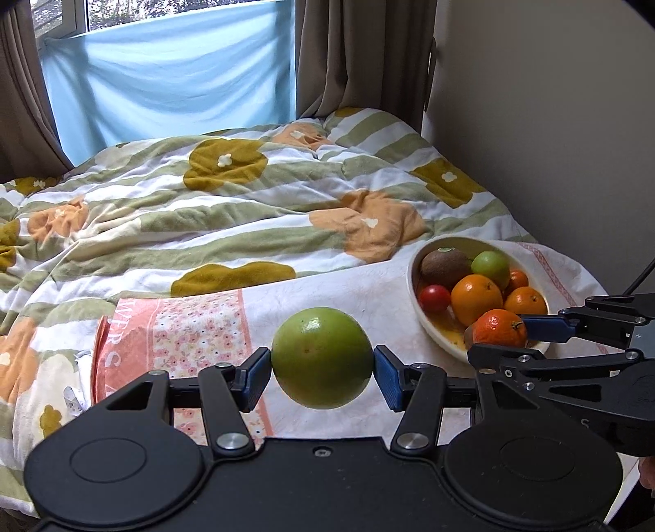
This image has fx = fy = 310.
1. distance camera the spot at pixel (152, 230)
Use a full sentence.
The range from the camera to the spot at pixel (152, 230) is 65.7 cm.
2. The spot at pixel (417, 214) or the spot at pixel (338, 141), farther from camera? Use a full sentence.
Of the spot at pixel (417, 214) and the spot at pixel (338, 141), the more remote from the camera is the spot at pixel (338, 141).
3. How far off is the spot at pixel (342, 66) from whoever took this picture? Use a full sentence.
The distance between the lens and the spot at pixel (342, 66) is 94.2 cm.
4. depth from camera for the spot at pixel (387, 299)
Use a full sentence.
The distance between the lens and the spot at pixel (387, 299) is 34.7 cm.
